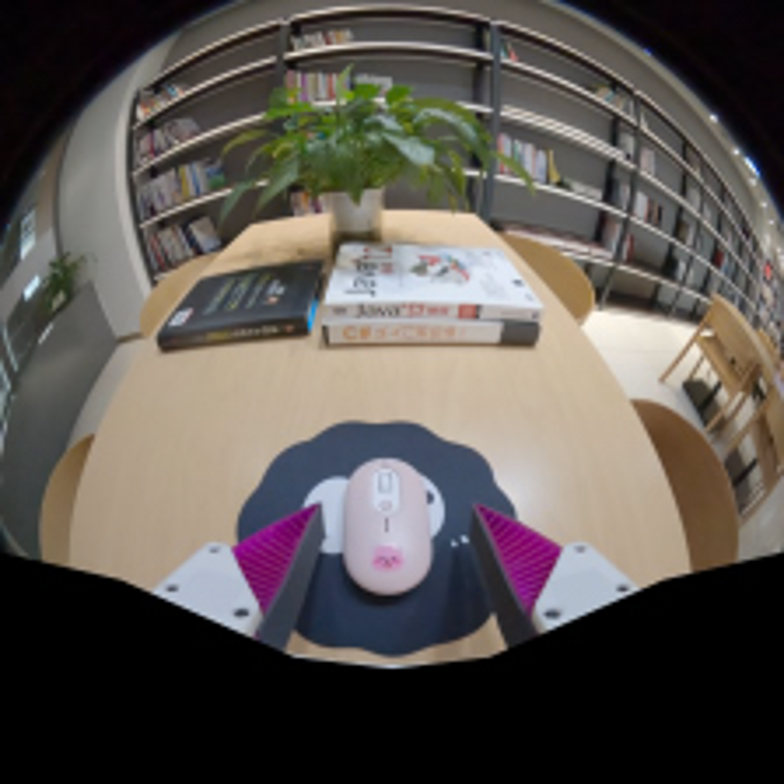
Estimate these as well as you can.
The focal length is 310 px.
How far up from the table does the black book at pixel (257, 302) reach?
3.0 centimetres
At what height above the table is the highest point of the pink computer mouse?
4.0 centimetres
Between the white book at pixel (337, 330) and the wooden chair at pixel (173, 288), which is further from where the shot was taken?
The wooden chair
